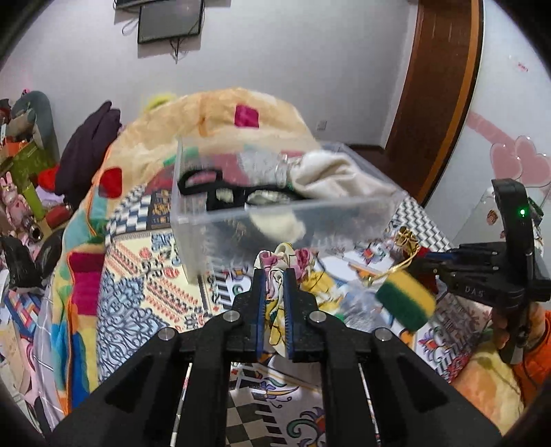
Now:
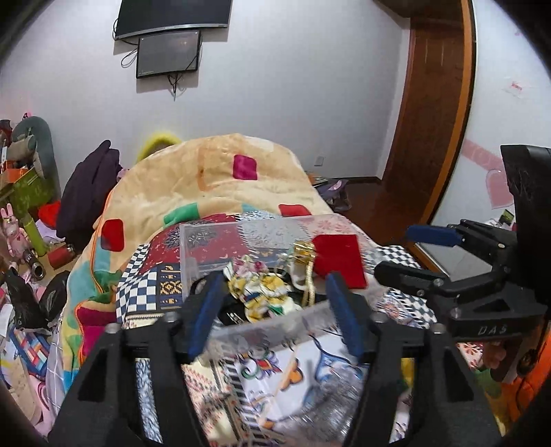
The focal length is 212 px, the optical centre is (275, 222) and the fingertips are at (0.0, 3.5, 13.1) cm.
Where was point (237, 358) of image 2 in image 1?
[229, 274]
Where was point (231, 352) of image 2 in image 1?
[223, 267]
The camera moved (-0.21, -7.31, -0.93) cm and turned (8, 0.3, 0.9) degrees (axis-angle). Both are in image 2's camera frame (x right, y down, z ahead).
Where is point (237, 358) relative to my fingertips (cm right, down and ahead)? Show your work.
Match in image 1: (229, 274)
Lens distortion: too large to triangulate
Depth by eye: about 19.6 cm
Right of the camera: about -4.3 cm
Down from the camera: about 15.1 cm
Offset = (right, down, depth) - fingertips = (-4.3, 15.1, 19.6) - (0.0, 3.5, 13.1) = (-4.3, 11.6, 6.5) cm
Would the fingertips close on that exact spot? no
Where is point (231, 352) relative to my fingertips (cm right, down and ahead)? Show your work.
Match in image 1: (223, 267)
Lens distortion: too large to triangulate
Depth by eye: about 18.9 cm
Right of the camera: about -4.6 cm
Down from the camera: about 13.7 cm
Offset = (right, down, depth) - fingertips = (-4.6, 13.7, 18.9) - (0.0, 3.5, 13.1) = (-4.6, 10.2, 5.8) cm
Would the fingertips close on that exact spot? no
